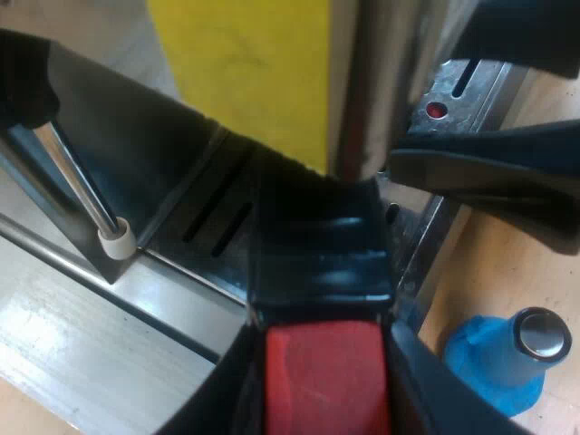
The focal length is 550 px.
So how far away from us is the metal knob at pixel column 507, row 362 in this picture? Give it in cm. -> ~24.3 cm.
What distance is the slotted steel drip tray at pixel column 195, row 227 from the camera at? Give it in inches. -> ~10.5 in.
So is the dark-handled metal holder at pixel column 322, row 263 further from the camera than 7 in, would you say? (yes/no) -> No.
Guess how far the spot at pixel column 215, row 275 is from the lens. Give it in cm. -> ~25.6 cm.
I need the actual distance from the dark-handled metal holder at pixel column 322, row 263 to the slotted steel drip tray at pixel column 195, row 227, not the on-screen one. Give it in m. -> ~0.180 m.
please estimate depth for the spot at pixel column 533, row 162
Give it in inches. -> ~5.0 in.
